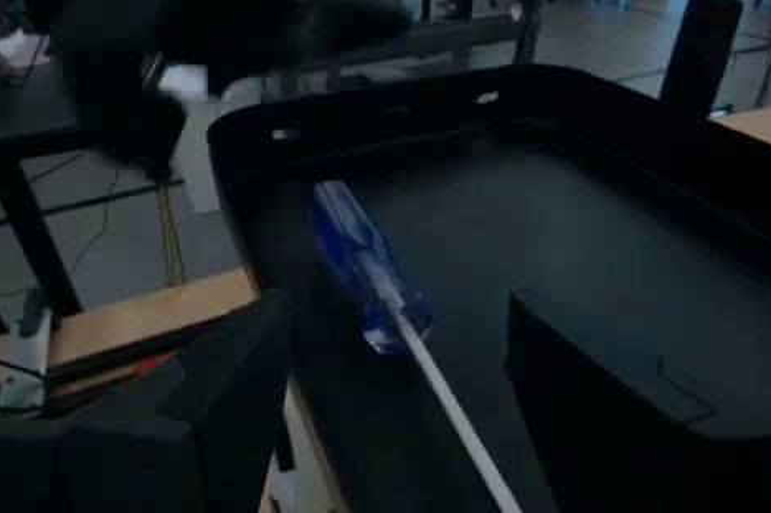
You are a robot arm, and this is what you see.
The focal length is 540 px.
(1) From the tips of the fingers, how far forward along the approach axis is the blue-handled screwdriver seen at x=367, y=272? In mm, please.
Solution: 82 mm
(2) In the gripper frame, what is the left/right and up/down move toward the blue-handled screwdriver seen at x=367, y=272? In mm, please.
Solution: 2 mm to the left and 33 mm down
